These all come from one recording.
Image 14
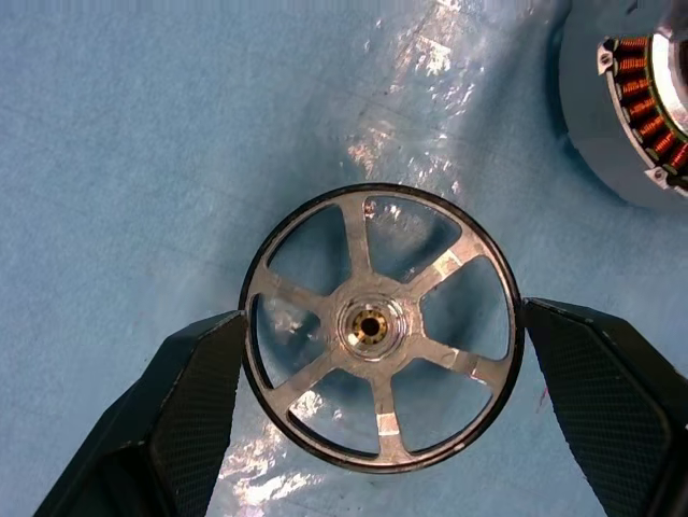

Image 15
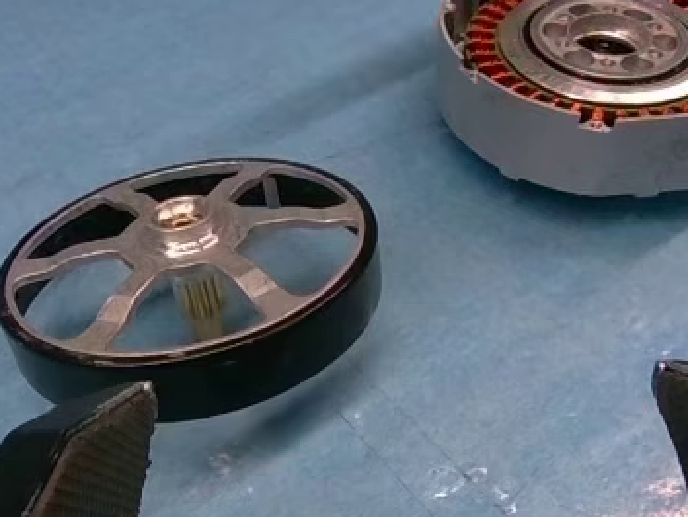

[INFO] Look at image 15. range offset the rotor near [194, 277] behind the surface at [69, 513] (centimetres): 9.5
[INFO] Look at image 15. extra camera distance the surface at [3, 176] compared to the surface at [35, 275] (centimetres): 5.6
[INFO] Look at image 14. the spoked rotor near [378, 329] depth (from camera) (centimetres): 12.0
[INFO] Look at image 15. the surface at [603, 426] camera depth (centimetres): 16.7
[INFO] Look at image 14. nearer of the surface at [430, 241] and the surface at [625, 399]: surface at [625, 399]
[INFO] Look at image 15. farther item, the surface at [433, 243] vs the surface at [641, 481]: surface at [433, 243]
